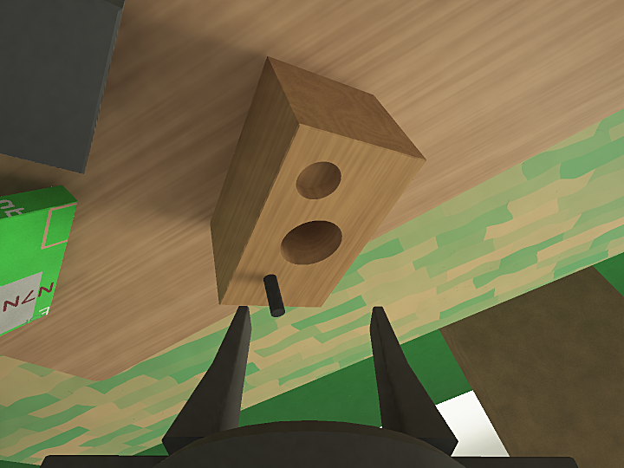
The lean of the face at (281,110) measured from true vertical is 0°.
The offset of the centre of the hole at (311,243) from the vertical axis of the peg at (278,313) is 2.8cm.
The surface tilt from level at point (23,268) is 41°.
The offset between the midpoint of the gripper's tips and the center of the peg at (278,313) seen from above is 2.8cm.
